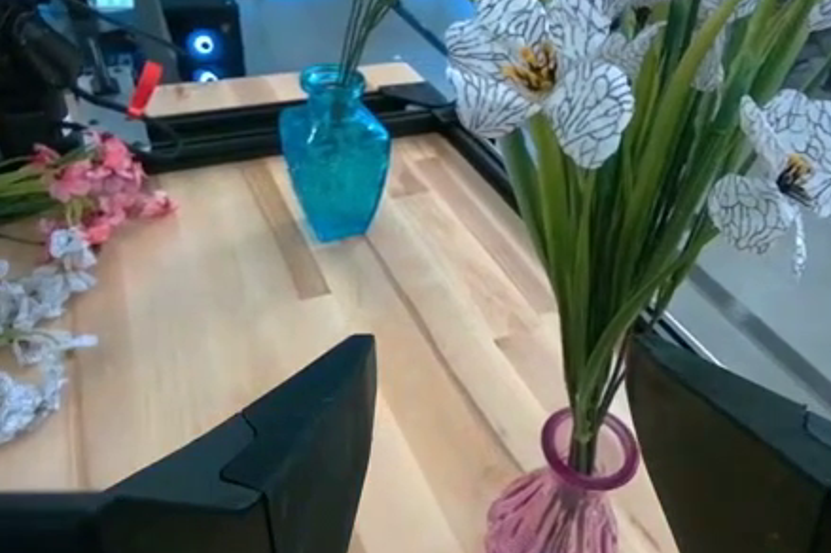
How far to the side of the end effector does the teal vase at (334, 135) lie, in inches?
4.0 inches left.

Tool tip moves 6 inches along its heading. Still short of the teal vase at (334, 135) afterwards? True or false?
True.

